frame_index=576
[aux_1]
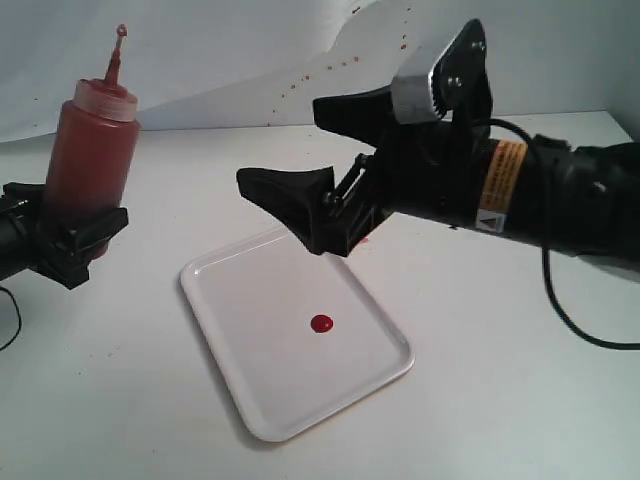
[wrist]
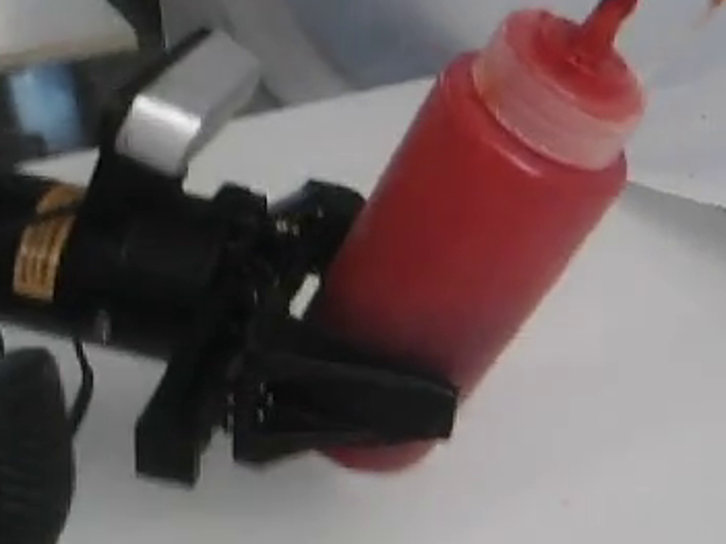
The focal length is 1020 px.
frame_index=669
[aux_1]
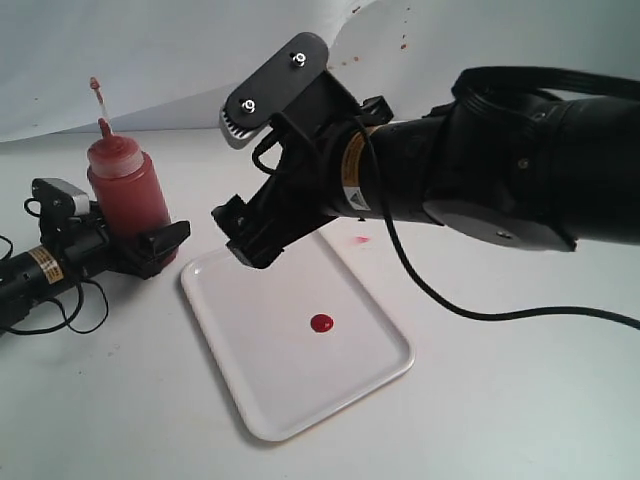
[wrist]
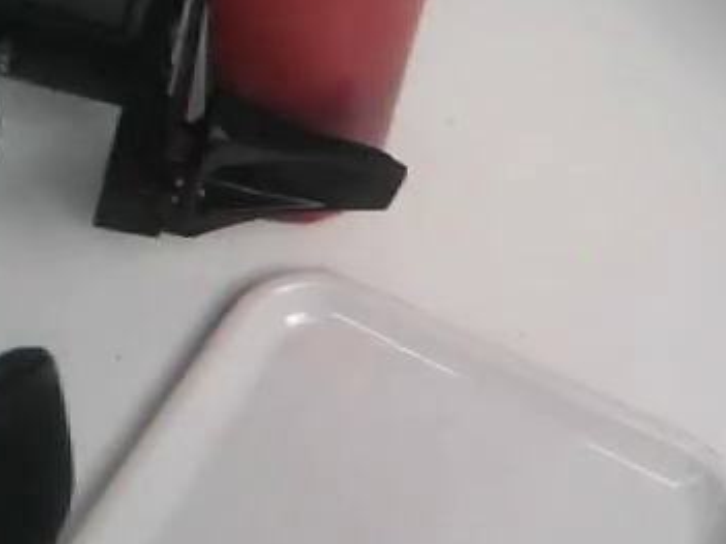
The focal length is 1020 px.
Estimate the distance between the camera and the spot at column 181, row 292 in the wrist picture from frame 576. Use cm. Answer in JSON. {"result_cm": 34}
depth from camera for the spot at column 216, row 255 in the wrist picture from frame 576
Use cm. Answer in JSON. {"result_cm": 34}
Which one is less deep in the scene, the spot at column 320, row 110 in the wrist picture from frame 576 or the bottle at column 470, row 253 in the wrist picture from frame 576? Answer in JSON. {"result": "bottle at column 470, row 253 in the wrist picture from frame 576"}
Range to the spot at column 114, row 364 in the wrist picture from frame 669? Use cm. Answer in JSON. {"result_cm": 36}
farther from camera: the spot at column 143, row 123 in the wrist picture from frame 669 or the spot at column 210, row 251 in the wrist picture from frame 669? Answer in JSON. {"result": "spot at column 210, row 251 in the wrist picture from frame 669"}
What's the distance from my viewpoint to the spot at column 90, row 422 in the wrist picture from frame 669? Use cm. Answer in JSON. {"result_cm": 34}
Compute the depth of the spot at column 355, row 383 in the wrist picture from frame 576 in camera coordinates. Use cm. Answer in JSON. {"result_cm": 33}
